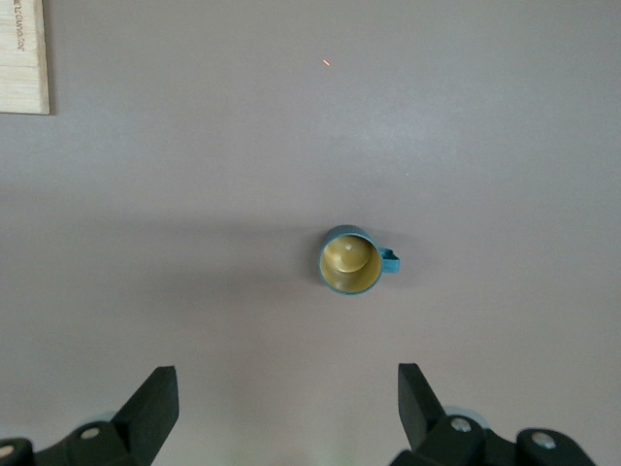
Q: Would a small rightward step of the gripper, as seen by the wrist camera, shrink its side-to-side gap to the cup?
A: yes
Q: Would a small move of the gripper to the camera's left take it farther from the handle?
A: yes
